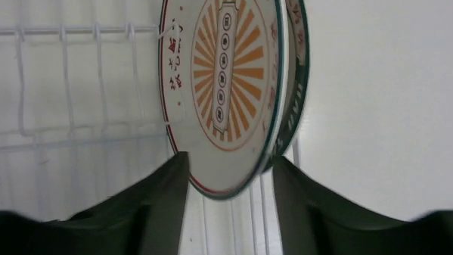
Q: Distance the end effector must still advance to draw even with the plate at (224, 69)?
A: approx. 8.1 centimetres
Q: Relative to the gripper, how far over to the left or right is the plate at (224, 69)?
A: 0.3 centimetres to the left
